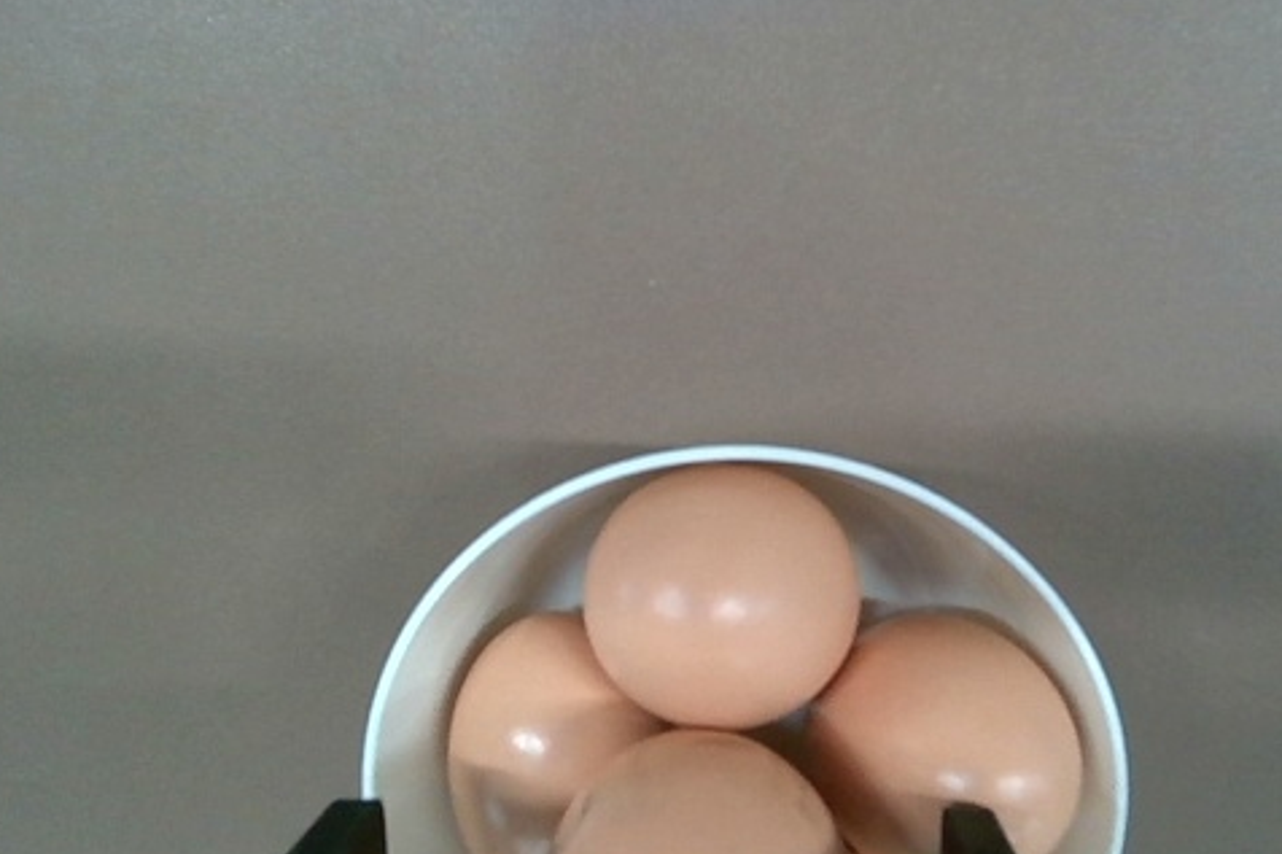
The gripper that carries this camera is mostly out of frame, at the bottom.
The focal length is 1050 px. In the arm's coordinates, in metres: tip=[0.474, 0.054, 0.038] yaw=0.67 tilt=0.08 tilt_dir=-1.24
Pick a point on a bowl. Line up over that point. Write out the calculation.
Bowl: pixel (426, 699)
Spot straight below the gripper: (673, 836)
Offset right in the picture ≈ -0.042 m
Offset up in the picture ≈ 0.018 m
Picture right, in the arm's axes = (cos(yaw), sin(yaw)) = (cos(0.67), sin(0.67)) = (0.784, 0.621)
Picture up, in the arm's axes = (-sin(yaw), cos(yaw)) = (-0.621, 0.784)
Move = offset right × picture right + offset up × picture up = -0.042 × (0.784, 0.621) + 0.018 × (-0.621, 0.784) = (-0.044, -0.012) m
New position = tip + move = (0.474, 0.054) + (-0.044, -0.012) = (0.430, 0.042) m
Distance to move = √((-0.044)² + (-0.012)²) = 0.046 m
Already lined up (within 0.02 m)? 0.046 ≥ 0.02, so no
